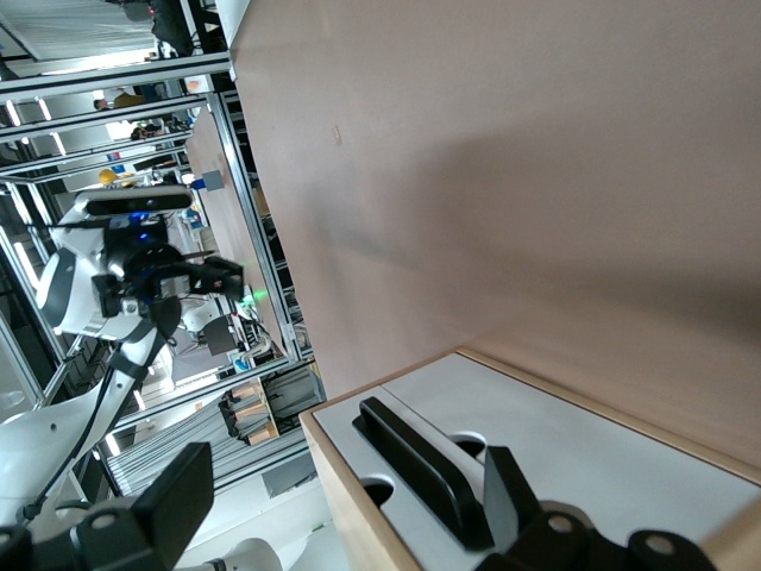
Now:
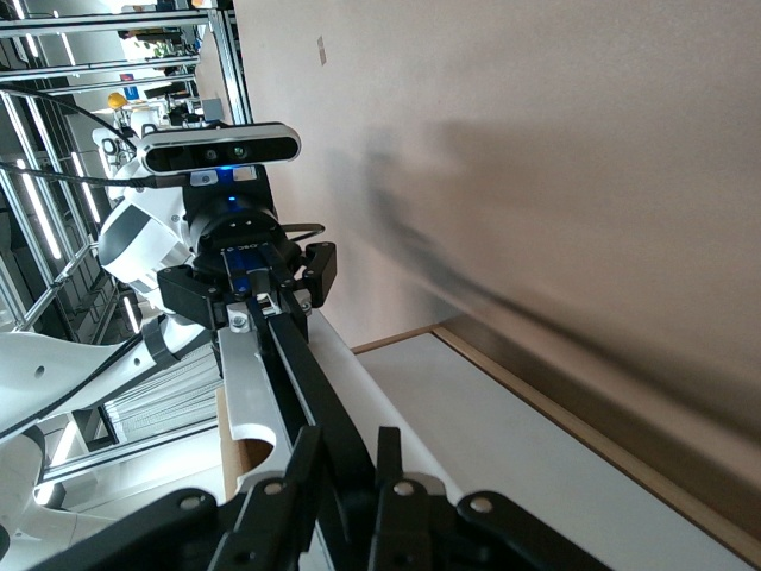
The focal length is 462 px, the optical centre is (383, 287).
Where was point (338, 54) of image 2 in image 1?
[353, 137]
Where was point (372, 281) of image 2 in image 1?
[396, 313]
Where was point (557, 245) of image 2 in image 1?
[543, 265]
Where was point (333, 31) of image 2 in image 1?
[347, 120]
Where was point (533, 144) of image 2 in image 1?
[517, 200]
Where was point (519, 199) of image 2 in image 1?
[512, 237]
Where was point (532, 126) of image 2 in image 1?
[515, 189]
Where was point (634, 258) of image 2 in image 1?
[592, 268]
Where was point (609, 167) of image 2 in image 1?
[568, 212]
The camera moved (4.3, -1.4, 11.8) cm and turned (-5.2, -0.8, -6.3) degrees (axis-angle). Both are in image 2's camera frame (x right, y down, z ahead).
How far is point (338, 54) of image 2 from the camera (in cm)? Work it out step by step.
In image 1: (353, 137)
Lens distortion: small
Corrected for the turn = (353, 137) rotated by (5.2, 0.8, 6.3) degrees = (378, 87)
Parallax in x = 378 - 338 = 40 px
Pixels from centre = 378 - 383 = -5 px
Depth = (focal length * move right - pixels from centre * move ahead) / parallax = (462 * 4.3 - (-5) * 11.8) / 40 = (1986.6 - (-59)) / 40 = 2045.6 / 40 = 51.1 cm
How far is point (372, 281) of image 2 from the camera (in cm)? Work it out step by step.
In image 1: (396, 313)
Lens distortion: small
Corrected for the turn = (396, 313) rotated by (5.2, 0.8, 6.3) degrees = (402, 273)
Parallax in x = 402 - 372 = 30 px
Pixels from centre = 402 - 383 = 19 px
Depth = (focal length * move right - pixels from centre * move ahead) / parallax = (462 * 4.3 - 19 * 11.8) / 30 = (1986.6 - 224.2) / 30 = 1762.4 / 30 = 58.7 cm
